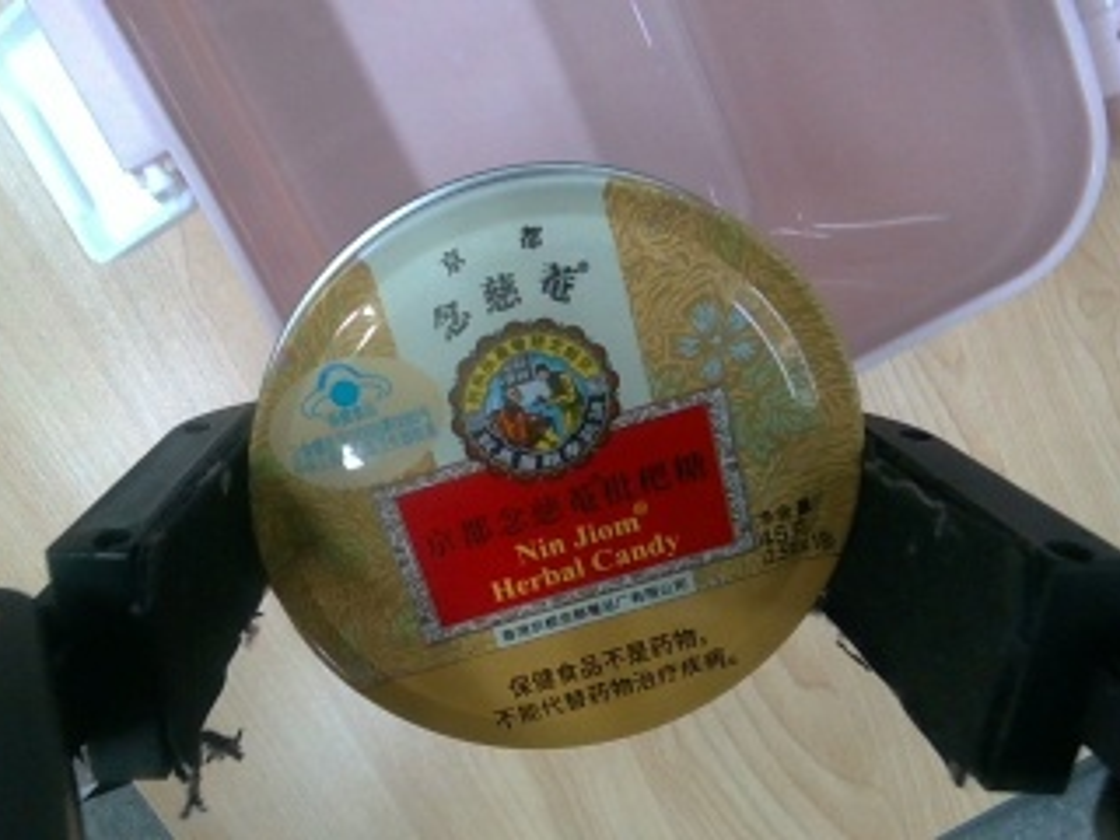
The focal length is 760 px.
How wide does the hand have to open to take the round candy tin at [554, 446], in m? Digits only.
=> 0.066
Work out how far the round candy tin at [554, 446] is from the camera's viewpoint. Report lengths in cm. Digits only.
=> 8.1
